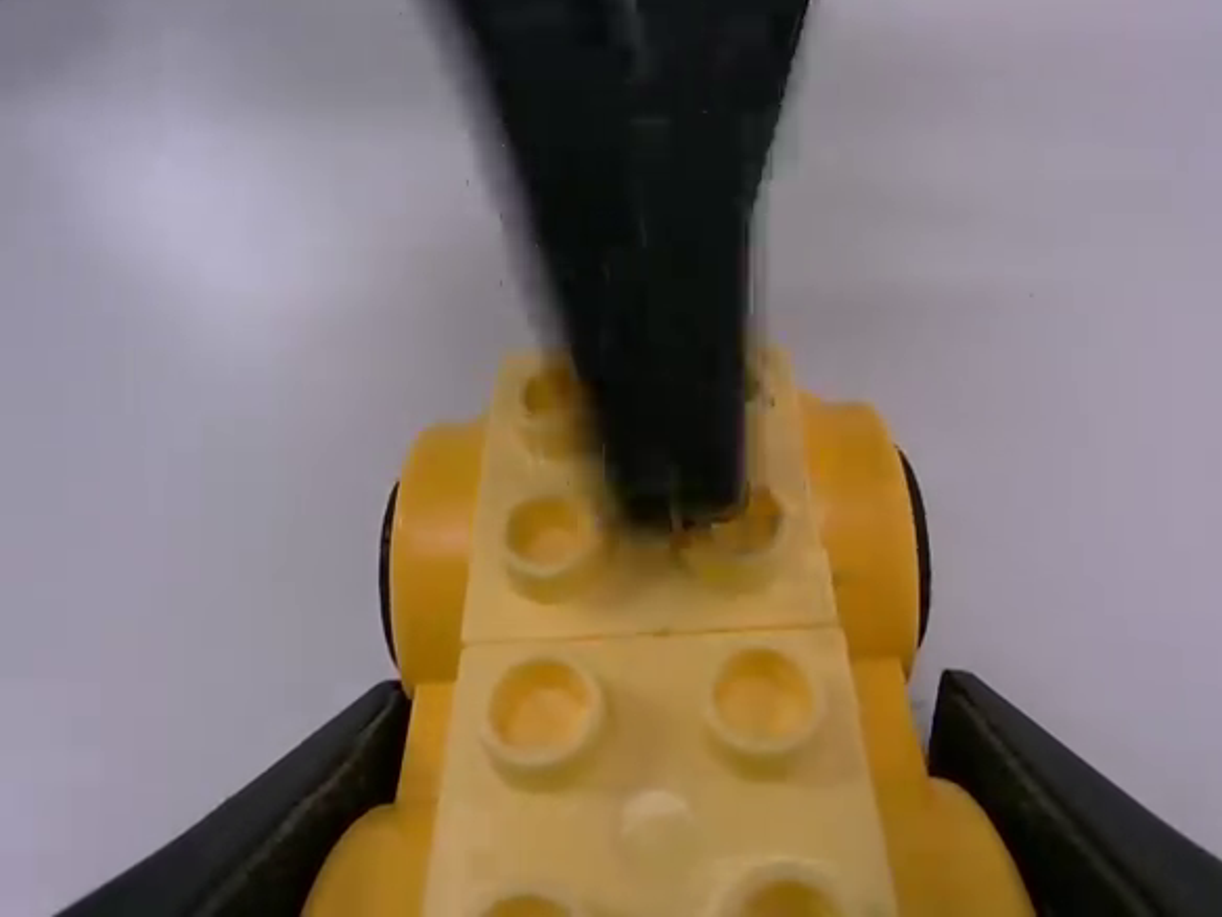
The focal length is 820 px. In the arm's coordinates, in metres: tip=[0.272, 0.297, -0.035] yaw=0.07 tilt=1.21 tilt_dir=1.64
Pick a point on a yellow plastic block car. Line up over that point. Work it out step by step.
Yellow plastic block car: pixel (653, 748)
Spot straight below the gripper: (678, 725)
Gap right in the image ≈ -0.001 m
Gap up in the image ≈ -0.015 m
Image right, in the arm's axes = (cos(yaw), sin(yaw)) = (cos(0.07), sin(0.07)) = (0.998, 0.070)
Image up, in the arm's axes = (-sin(yaw), cos(yaw)) = (-0.070, 0.998)
Move = gap right × image right + gap up × image up = -0.001 × (0.998, 0.070) + (-0.015) × (-0.070, 0.998) = (0.000, -0.015) m
Goal = tip + move = (0.272, 0.297) + (0.000, -0.015) = (0.272, 0.282) m
Length of the move = √(0.000² + (-0.015)²) = 0.015 m
Lined up already (within 0.02 m)? 0.015 < 0.02, so yes
